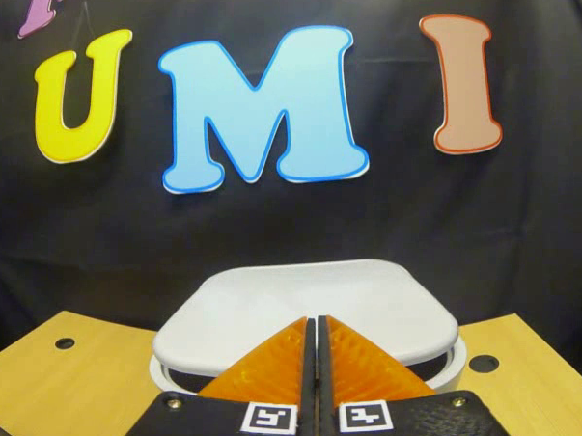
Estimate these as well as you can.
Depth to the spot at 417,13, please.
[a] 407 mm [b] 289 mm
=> [a] 407 mm
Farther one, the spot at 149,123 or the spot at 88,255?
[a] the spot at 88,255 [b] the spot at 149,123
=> [a] the spot at 88,255
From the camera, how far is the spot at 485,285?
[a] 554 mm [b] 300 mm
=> [a] 554 mm
